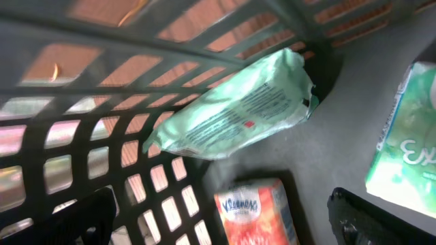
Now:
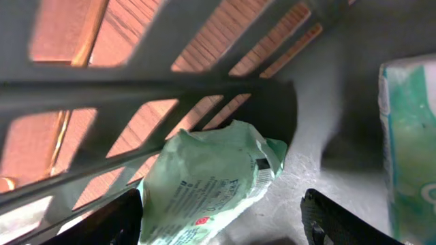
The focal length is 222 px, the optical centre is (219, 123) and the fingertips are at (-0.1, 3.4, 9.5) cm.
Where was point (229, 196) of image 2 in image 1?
[279, 110]
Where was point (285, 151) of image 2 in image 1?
[315, 106]
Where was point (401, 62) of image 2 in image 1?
[426, 62]
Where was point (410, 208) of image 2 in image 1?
[389, 153]
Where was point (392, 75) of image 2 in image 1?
[417, 68]
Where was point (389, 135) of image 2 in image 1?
[396, 107]
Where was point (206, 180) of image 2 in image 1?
[278, 88]
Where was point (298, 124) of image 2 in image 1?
[333, 89]
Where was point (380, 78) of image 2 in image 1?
[407, 70]
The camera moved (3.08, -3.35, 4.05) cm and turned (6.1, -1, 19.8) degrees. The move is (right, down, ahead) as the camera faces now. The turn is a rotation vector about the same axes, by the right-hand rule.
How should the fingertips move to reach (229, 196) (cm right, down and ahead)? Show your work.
In image 1: (279, 110)
Lens distortion: small
With the camera's turn undone = (279, 110) rotated by (-6.1, 1, -19.8) degrees = (279, 113)
Parallax in y = 113 - 196 = -83 px
Pixels from centre = 113 - 123 = -10 px
Depth = (focal length * move down - pixels from centre * move ahead) / parallax = (222 * (-3.35) - (-10) * 4.05) / (-83) = (-743.7 - (-40.5)) / (-83) = -703.2 / (-83) = 8.5 cm
Right of the camera = (x - centre x) * depth / focal length = (229 - 219) * 8.5 / 222 = 0.4 cm
Down from the camera = (y - centre y) * depth / focal length = (196 - 123) * 8.5 / 222 = 2.8 cm
From the fingertips = (right, down, depth) - fingertips = (0.4, 2.8, 8.5) - (-0.1, 3.4, 9.5) = (0.5, -0.6, -1.0) cm
Would closing now pinch that exact spot? yes
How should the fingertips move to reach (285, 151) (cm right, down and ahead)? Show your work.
In image 1: (315, 106)
Lens distortion: small
With the camera's turn undone = (315, 106) rotated by (-6.1, 1, -19.8) degrees = (311, 97)
Parallax in y = 97 - 151 = -54 px
Pixels from centre = 97 - 123 = -26 px
Depth = (focal length * move down - pixels from centre * move ahead) / parallax = (222 * (-3.35) - (-26) * 4.05) / (-54) = (-743.7 - (-105.3)) / (-54) = -638.4 / (-54) = 11.8 cm
Right of the camera = (x - centre x) * depth / focal length = (285 - 219) * 11.8 / 222 = 3.5 cm
Down from the camera = (y - centre y) * depth / focal length = (151 - 123) * 11.8 / 222 = 1.5 cm
From the fingertips = (right, down, depth) - fingertips = (3.5, 1.5, 11.8) - (-0.1, 3.4, 9.5) = (3.6, -1.9, 2.3) cm
Would closing now pinch that exact spot? no
